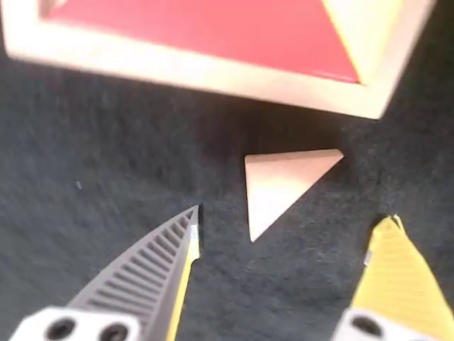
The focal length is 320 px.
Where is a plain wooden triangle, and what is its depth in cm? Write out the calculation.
Location: (280, 181)
Opposite edges: (256, 154), (298, 198)
Apparent size = √((298 - 256)² + (198 - 154)²) = 61 px
True size ≈ 2.5 cm
Distance = focal length · true size / apparent size = 320 · 2.5 / 61 = 13.1 cm
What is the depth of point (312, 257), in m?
0.143
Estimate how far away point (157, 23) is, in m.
0.100
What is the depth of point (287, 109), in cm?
11.5
